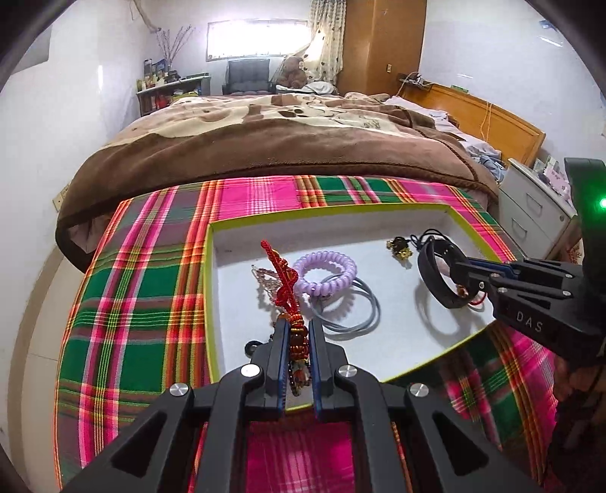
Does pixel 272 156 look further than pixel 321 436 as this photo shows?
Yes

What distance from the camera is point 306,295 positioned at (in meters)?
0.18

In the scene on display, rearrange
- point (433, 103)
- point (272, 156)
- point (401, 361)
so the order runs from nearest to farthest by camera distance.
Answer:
point (401, 361)
point (272, 156)
point (433, 103)

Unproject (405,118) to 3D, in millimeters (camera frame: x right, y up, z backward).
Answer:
(600, 835, -1031)

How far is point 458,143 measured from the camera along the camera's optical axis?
89.1 centimetres

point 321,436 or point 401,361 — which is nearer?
point 321,436

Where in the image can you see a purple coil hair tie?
(326, 270)

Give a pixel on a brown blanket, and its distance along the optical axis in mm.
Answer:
(266,144), 573 mm

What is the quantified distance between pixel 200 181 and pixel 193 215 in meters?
0.33

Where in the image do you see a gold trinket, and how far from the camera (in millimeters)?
[400,248], 211 millimeters

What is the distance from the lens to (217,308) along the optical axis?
160 mm

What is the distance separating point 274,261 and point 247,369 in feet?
0.25

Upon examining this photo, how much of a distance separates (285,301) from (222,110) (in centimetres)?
96.7

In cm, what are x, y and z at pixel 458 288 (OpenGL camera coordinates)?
(14.8, -2.2, -18.1)

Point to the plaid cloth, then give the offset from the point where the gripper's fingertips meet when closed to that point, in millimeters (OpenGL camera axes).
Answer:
(133, 303), offset (-140, 2, -27)

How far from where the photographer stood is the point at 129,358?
0.13 meters

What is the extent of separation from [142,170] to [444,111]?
6.214ft

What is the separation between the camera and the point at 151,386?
0.385ft

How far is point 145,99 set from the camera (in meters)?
1.54

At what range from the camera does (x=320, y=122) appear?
2.467ft

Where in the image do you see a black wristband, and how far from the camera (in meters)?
(435, 273), 0.156 meters

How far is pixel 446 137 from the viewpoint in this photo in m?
0.93
